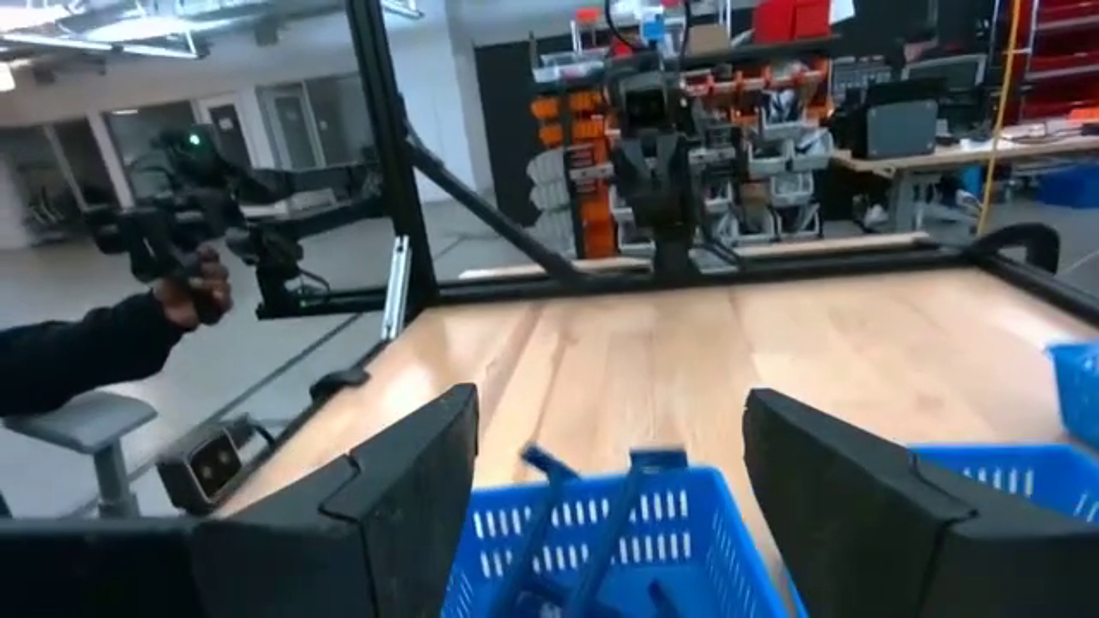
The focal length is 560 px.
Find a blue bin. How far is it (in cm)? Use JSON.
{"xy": [1074, 357], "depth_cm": 35.6}
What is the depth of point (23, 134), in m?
4.367
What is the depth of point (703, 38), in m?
2.266
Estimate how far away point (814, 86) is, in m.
2.105
